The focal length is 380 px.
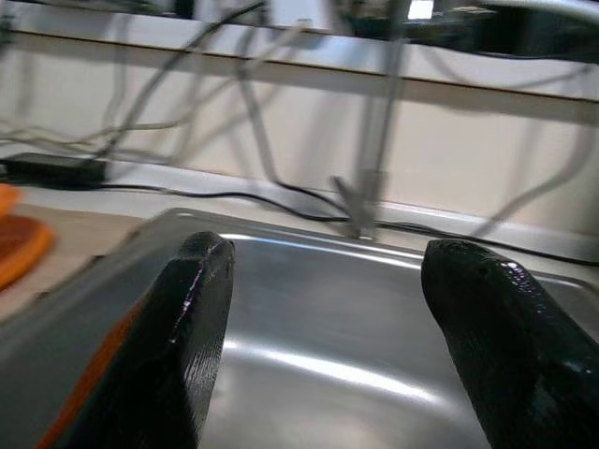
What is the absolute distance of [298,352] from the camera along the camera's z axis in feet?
1.590

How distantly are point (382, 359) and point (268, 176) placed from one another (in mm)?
291

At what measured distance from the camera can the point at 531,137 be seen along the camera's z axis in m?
0.455

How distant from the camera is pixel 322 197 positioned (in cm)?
49.1

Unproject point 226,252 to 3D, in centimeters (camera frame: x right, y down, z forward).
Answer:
(-1.9, 0.7, 9.5)

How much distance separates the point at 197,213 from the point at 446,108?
13.47 inches

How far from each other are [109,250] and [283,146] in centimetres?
26.2

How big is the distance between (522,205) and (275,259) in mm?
329

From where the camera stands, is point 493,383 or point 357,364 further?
point 357,364

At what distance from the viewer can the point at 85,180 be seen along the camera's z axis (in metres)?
0.526

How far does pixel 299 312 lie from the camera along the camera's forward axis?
477 millimetres

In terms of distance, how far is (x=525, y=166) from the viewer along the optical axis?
1.533ft

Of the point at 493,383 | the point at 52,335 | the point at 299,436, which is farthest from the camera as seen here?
the point at 299,436

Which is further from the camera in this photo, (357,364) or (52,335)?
(357,364)

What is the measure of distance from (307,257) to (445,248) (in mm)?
366

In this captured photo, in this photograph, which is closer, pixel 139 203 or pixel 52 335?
pixel 52 335

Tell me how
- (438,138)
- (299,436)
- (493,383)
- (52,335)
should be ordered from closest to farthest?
(493,383) → (52,335) → (299,436) → (438,138)

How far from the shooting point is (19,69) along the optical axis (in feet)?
1.811

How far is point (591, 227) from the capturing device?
0.477 m

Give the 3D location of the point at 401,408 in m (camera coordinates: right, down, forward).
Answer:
(0.122, 0.222, 0.447)

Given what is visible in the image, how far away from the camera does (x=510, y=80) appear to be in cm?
41.5

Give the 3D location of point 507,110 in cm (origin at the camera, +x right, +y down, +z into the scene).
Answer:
(25.3, -13.7, 45.0)

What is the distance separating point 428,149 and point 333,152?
0.123 meters
